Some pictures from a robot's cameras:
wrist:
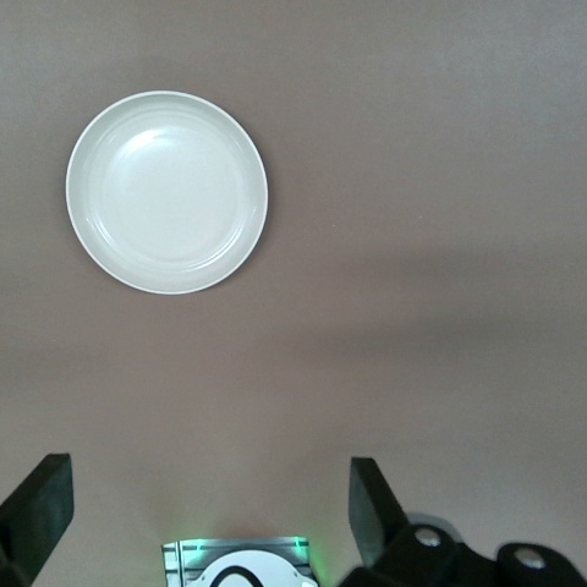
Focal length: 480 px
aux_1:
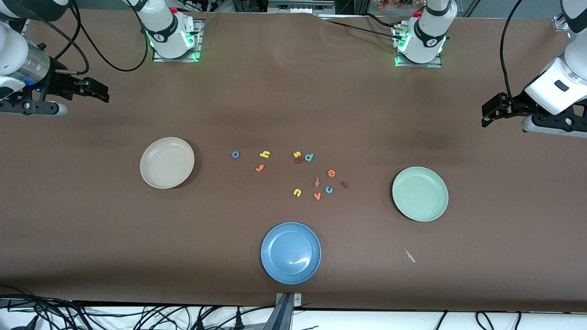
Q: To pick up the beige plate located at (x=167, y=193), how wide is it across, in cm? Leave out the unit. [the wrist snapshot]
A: 20.1
